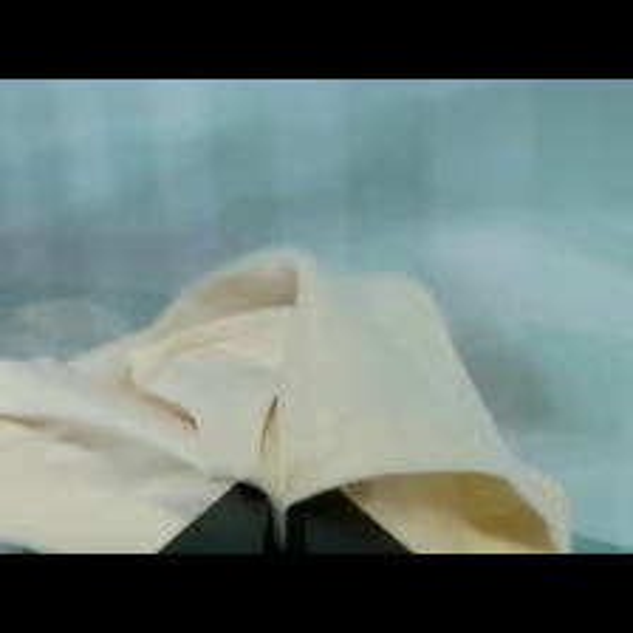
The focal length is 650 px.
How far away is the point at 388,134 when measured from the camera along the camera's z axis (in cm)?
24.4

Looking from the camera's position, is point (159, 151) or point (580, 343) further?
point (159, 151)

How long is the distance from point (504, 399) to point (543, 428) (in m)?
0.018

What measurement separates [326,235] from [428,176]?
0.181ft

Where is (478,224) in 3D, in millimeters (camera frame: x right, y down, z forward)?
(75, -47, 238)

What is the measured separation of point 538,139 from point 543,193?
0.018 m

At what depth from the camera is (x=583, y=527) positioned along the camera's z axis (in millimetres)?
250

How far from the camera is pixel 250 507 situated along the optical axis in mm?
154

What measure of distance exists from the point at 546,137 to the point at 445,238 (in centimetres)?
5.1

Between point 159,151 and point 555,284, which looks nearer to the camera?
point 555,284

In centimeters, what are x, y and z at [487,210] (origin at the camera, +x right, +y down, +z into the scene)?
(7.7, -5.1, 23.4)

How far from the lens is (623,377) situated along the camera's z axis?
0.226m

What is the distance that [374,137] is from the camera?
24.8 cm

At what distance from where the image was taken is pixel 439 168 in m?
0.238

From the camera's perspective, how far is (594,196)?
21.3cm

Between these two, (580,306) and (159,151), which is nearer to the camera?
(580,306)

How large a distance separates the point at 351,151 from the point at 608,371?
0.413 feet

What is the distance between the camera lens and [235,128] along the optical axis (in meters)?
0.287

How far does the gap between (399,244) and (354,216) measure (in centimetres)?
2.3

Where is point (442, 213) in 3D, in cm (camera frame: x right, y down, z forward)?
(6.4, -5.3, 24.6)

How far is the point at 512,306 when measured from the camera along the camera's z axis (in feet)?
0.793
